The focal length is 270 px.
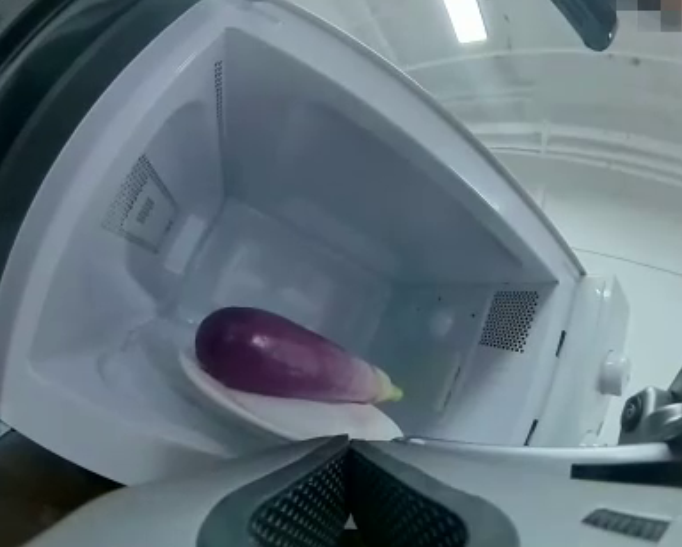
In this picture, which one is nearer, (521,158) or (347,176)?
(347,176)

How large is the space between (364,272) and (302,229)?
108mm

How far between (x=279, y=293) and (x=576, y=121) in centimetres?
290.9

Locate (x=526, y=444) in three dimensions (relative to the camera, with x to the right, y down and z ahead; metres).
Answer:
(0.148, 0.134, 0.161)

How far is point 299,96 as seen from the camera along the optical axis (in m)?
0.136

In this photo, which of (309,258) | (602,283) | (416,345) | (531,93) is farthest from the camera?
(531,93)

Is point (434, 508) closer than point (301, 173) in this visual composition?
Yes

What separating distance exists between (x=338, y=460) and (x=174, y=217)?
10.95 inches

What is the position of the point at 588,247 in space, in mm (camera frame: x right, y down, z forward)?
(1838, -239, 1566)

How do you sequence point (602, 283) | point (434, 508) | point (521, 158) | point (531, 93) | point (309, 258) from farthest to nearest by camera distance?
1. point (521, 158)
2. point (531, 93)
3. point (309, 258)
4. point (602, 283)
5. point (434, 508)

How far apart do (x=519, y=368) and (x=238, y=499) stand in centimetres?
21.2

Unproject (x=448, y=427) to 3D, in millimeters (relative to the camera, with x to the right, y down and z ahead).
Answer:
(97, 137, 207)

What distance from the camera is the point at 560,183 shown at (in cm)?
189.1

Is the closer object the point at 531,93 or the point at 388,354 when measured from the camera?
the point at 388,354

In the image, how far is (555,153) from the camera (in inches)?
64.29

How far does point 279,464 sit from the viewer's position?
0.074 m

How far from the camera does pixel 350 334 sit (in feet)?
1.248

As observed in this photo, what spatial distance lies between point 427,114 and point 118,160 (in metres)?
0.151

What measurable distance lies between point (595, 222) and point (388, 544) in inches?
100.19

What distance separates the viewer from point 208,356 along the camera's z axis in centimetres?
12.9

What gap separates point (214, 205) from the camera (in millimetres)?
304

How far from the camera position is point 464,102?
2.179 meters

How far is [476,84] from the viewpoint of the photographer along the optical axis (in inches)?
82.28
